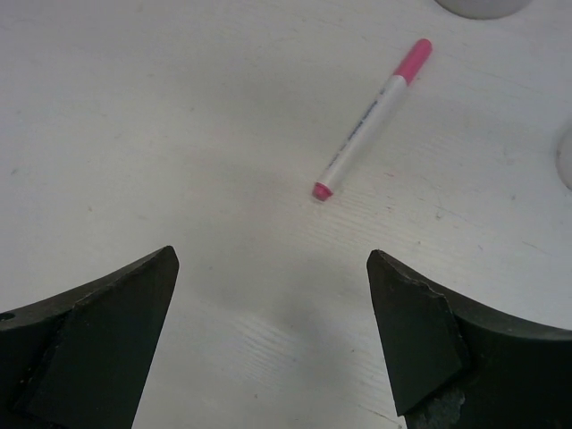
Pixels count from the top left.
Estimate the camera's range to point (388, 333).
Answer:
12 centimeters.
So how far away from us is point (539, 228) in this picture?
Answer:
It's 21 centimeters away.
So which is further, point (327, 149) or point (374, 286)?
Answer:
Point (327, 149) is more distant.
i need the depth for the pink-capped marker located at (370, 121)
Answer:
Roughly 22 centimeters from the viewpoint.
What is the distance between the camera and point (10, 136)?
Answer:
Depth: 25 centimeters.
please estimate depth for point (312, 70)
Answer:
Looks like 24 centimeters.
